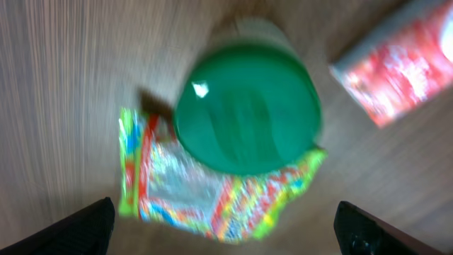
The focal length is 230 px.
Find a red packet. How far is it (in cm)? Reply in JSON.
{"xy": [393, 71], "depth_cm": 13.7}
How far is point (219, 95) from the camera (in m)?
0.097
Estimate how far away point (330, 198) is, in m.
0.248
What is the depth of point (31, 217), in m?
0.325
